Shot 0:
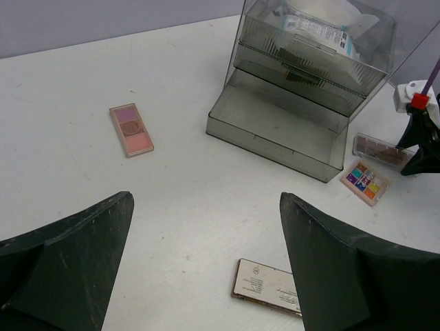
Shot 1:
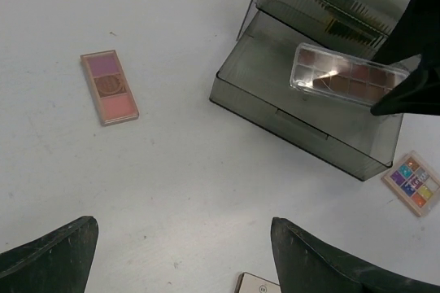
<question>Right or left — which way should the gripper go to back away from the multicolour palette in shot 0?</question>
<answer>left</answer>
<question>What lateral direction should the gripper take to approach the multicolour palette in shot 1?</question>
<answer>right</answer>
